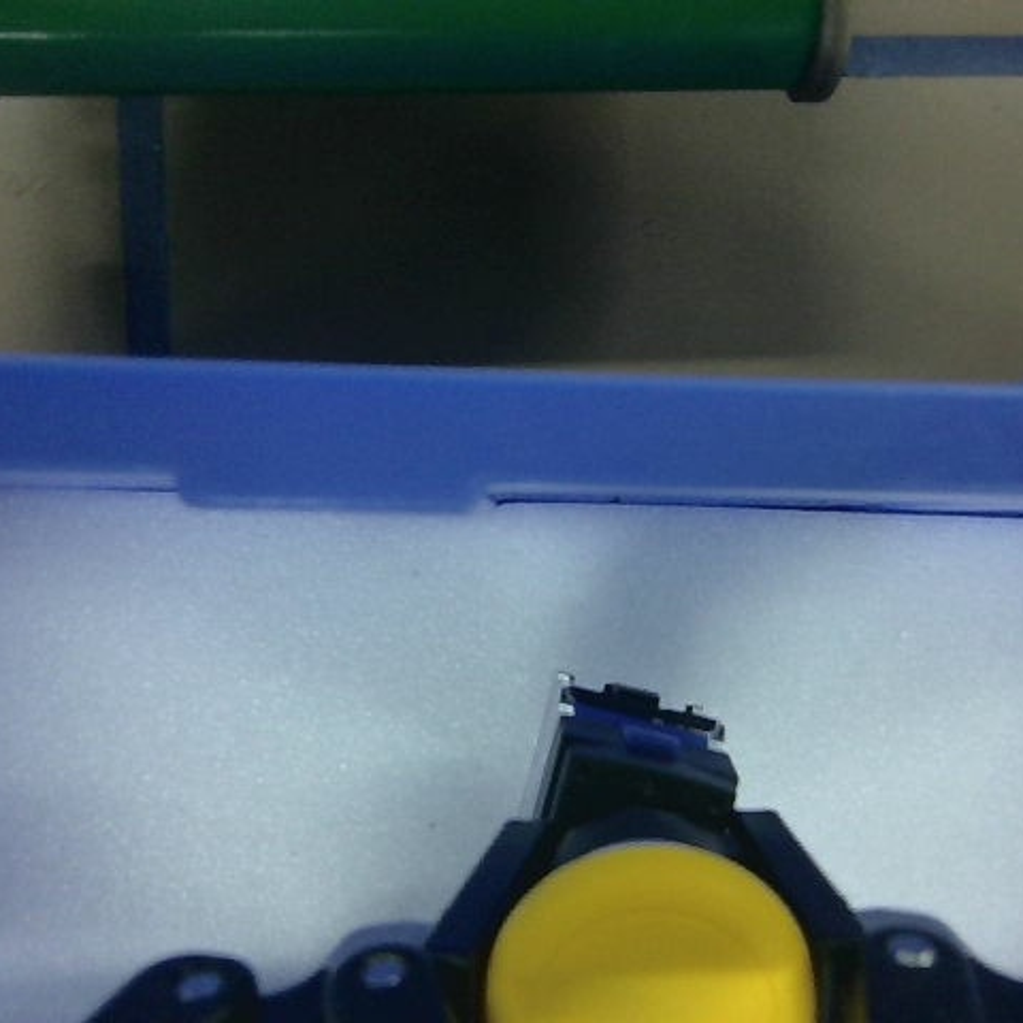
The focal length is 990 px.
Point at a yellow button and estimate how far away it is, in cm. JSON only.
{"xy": [651, 932], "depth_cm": 11.1}
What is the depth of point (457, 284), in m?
0.235
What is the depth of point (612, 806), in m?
0.148
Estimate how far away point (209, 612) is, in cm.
20.6
